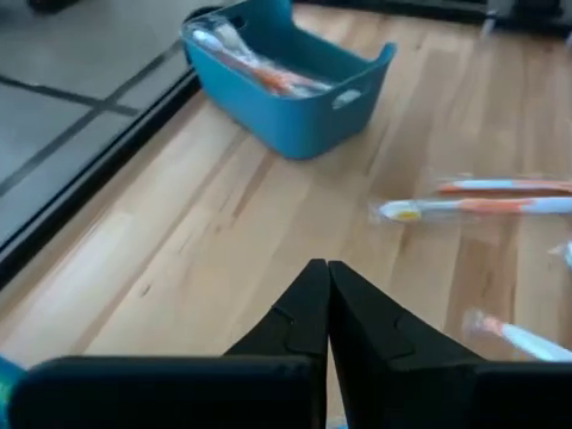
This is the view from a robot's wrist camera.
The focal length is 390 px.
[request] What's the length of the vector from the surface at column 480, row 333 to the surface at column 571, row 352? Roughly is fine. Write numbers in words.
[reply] six centimetres
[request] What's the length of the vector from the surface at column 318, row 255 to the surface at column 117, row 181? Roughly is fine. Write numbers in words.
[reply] twenty-one centimetres
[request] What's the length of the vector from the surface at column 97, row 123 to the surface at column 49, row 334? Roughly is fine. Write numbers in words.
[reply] one hundred ninety centimetres
